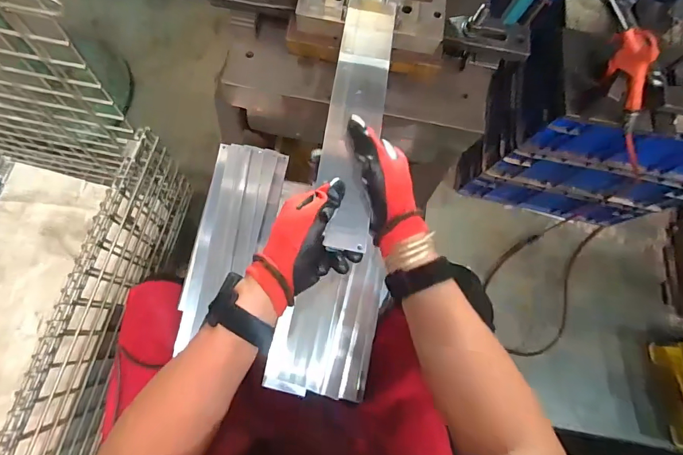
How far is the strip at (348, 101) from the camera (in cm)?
46.4
